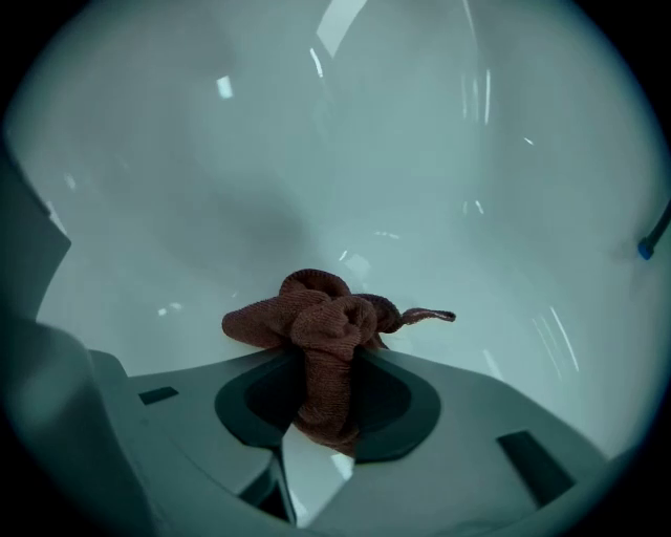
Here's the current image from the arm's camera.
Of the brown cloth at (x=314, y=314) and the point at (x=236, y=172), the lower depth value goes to the brown cloth at (x=314, y=314).
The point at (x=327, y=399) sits 8 centimetres from the camera.
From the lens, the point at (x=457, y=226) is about 17 centimetres away.
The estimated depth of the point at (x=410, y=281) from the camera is 16 centimetres.
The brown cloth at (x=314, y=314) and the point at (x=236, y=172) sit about 16 centimetres from each other.
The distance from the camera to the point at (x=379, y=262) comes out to 16 centimetres.
